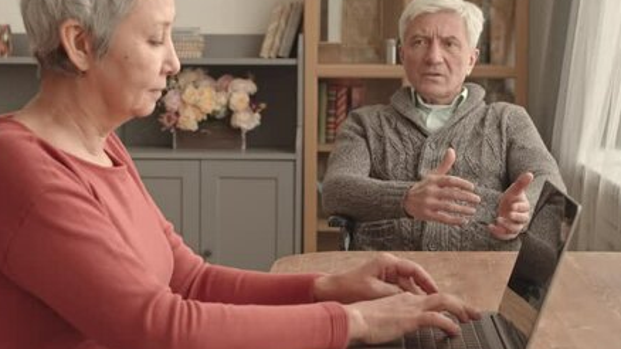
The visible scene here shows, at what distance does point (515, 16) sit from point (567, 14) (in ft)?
1.21

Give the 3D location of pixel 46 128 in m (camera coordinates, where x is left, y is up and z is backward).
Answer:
(0.38, 0.07, -1.84)

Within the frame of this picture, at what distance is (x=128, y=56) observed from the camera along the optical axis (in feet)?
6.07

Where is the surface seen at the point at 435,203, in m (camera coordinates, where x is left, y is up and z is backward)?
(-0.28, -0.06, -2.81)

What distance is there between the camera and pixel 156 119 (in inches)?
202

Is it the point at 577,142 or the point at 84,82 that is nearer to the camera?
the point at 84,82

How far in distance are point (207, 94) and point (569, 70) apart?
1.41 m

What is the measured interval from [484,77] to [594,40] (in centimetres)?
86

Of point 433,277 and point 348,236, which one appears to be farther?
point 348,236

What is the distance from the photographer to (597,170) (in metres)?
3.85

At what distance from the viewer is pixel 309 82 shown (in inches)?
188

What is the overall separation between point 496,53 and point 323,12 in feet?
2.19

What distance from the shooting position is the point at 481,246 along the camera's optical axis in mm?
3249

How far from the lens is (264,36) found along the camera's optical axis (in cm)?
508

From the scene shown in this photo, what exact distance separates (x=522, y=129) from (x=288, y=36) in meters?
1.70

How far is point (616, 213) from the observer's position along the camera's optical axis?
3626 millimetres

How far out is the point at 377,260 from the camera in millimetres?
2051

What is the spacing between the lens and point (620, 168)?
369 cm

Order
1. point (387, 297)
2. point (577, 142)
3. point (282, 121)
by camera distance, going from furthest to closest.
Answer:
point (282, 121)
point (577, 142)
point (387, 297)

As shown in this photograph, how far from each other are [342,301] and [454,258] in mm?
619

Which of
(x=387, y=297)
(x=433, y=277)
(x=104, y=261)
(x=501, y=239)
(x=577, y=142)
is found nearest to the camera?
(x=104, y=261)

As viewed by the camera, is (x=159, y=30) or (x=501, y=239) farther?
(x=501, y=239)

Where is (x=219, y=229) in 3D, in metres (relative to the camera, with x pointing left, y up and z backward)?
(0.35, -0.21, -4.84)
